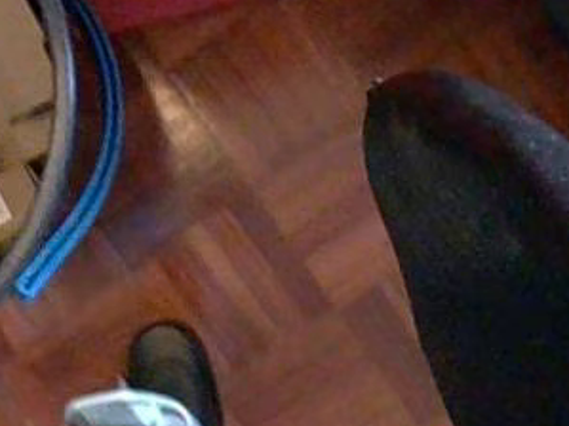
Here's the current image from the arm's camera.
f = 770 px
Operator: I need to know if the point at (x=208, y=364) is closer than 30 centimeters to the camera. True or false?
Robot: false
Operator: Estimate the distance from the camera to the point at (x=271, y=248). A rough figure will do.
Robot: 64 centimeters or so.
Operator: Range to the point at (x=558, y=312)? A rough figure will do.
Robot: Close to 7 centimeters.
